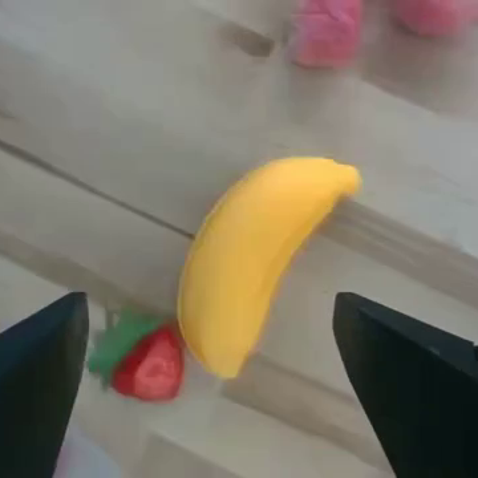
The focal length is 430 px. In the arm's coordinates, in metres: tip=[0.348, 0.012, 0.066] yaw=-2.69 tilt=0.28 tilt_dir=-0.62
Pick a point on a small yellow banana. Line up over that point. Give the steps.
Small yellow banana: pixel (258, 259)
Spot straight below the gripper: (231, 276)
Error right in the image ≈ 0.008 m
Error up in the image ≈ 0.006 m
Image right, in the arm's axes = (cos(yaw), sin(yaw)) = (cos(-2.69), sin(-2.69)) = (-0.900, -0.436)
Image up, in the arm's axes = (-sin(yaw), cos(yaw)) = (0.436, -0.900)
Move = error right × image right + error up × image up = 0.008 × (-0.900, -0.436) + 0.006 × (0.436, -0.900) = (-0.005, -0.009) m
New position = tip + move = (0.348, 0.012) + (-0.005, -0.009) = (0.343, 0.003) m
Distance to move = √((-0.005)² + (-0.009)²) = 0.010 m
Lined up before moving (within 0.02 m)? 0.010 < 0.02, so yes
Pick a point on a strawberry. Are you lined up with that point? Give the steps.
Strawberry: pixel (148, 367)
Spot straight below the gripper: (231, 276)
Error right in the image ≈ -0.032 m
Error up in the image ≈ -0.037 m
Image right, in the arm's axes = (cos(yaw), sin(yaw)) = (cos(-2.69), sin(-2.69)) = (-0.900, -0.436)
Image up, in the arm's axes = (-sin(yaw), cos(yaw)) = (0.436, -0.900)
Move = error right × image right + error up × image up = -0.032 × (-0.900, -0.436) + (-0.037) × (0.436, -0.900) = (0.013, 0.047) m
New position = tip + move = (0.348, 0.012) + (0.013, 0.047) = (0.361, 0.059) m
Distance to move = √(0.013² + 0.047²) = 0.049 m
Lined up (within 0.02 m)? 0.049 ≥ 0.02, so no
